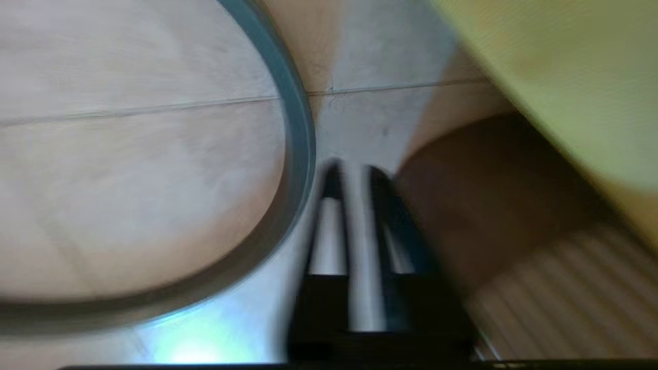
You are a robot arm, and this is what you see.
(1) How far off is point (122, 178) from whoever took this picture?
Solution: approx. 167 millimeters
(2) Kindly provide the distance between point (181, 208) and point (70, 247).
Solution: approx. 64 millimeters
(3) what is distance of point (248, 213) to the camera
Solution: approx. 208 millimeters
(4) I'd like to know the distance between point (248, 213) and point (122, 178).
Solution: approx. 71 millimeters
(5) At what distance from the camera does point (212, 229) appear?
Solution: approx. 209 millimeters
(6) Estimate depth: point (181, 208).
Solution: approx. 191 millimeters
